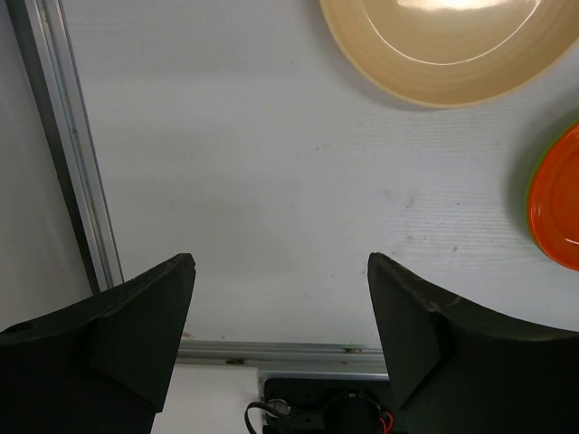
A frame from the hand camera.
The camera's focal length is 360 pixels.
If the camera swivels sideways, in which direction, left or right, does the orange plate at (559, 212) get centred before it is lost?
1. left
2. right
2
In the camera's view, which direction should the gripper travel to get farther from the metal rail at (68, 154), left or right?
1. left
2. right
2
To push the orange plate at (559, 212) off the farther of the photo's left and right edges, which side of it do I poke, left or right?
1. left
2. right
2
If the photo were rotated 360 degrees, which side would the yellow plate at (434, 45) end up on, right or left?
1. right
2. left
1
